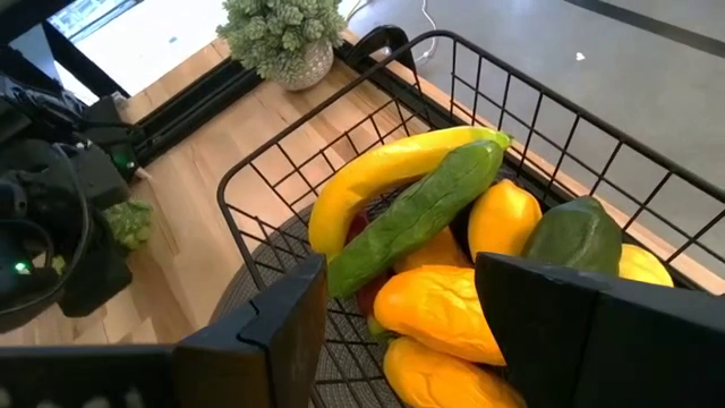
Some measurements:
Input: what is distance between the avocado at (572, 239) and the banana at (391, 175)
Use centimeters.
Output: 13.8
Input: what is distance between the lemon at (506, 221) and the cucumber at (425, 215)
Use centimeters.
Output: 5.2
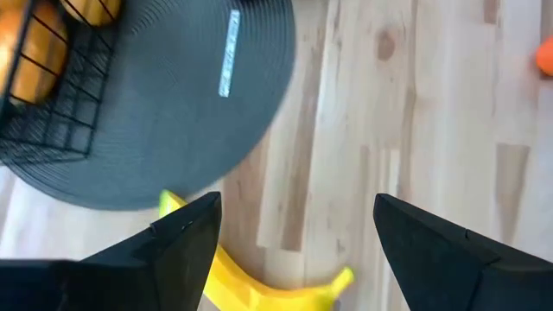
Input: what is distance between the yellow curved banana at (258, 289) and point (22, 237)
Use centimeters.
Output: 25.4
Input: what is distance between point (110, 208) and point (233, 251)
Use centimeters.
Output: 13.6
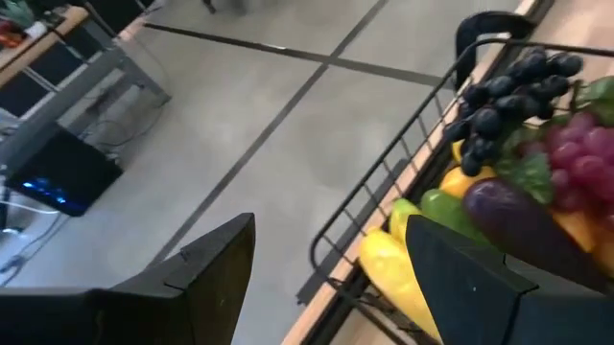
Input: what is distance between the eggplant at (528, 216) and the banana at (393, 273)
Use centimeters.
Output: 9.3
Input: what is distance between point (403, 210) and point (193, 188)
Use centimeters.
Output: 178.8
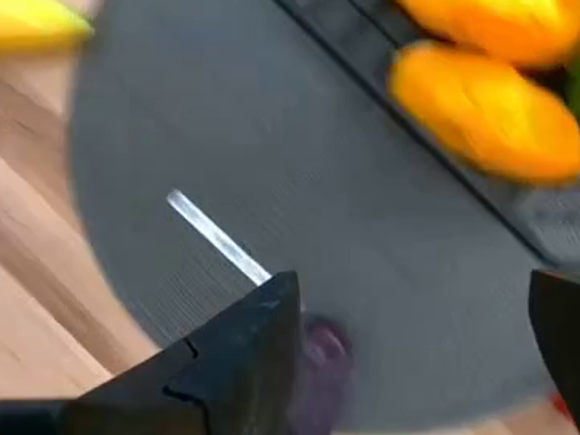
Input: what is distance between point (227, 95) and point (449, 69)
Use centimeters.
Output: 14.0
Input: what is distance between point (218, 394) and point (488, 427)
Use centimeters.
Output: 27.7
